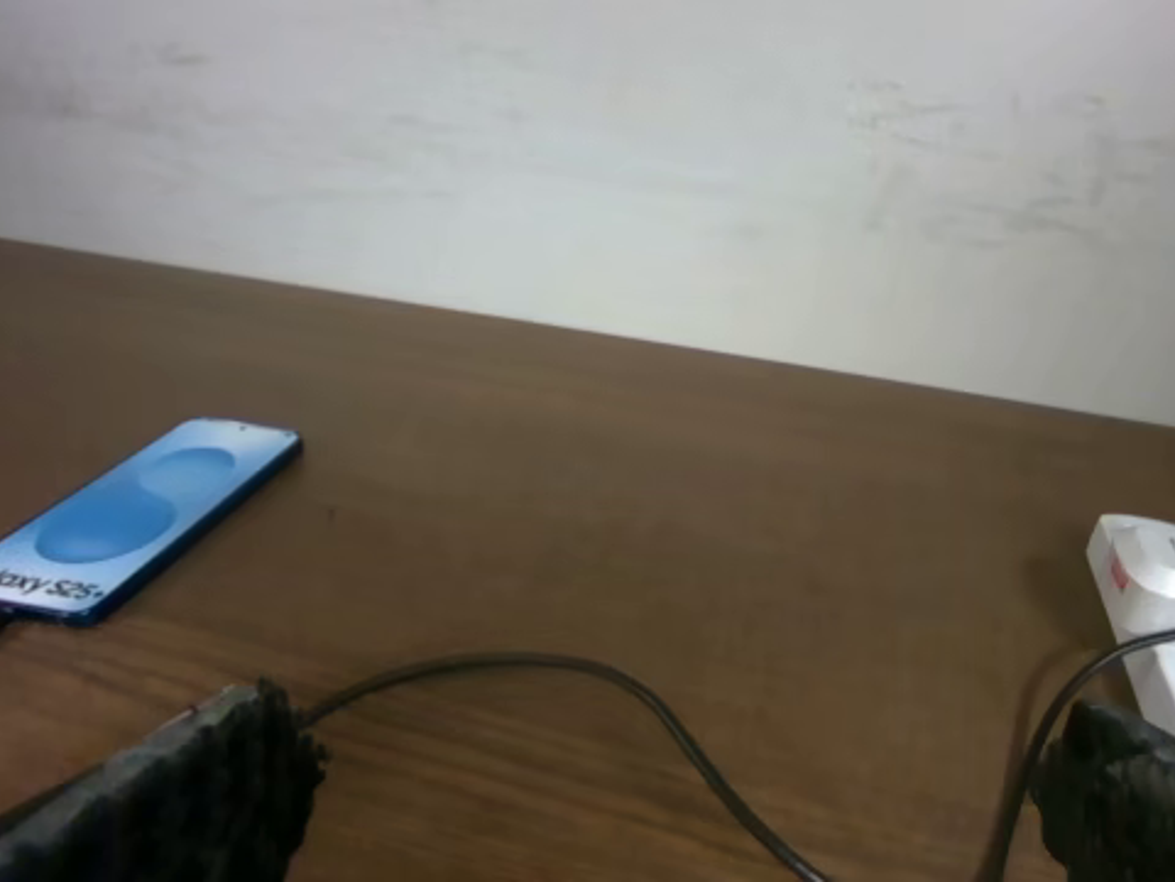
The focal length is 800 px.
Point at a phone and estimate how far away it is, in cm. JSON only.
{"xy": [67, 567], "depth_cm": 34.5}
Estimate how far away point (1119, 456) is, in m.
0.54
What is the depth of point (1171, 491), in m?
0.51
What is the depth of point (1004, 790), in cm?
29.7
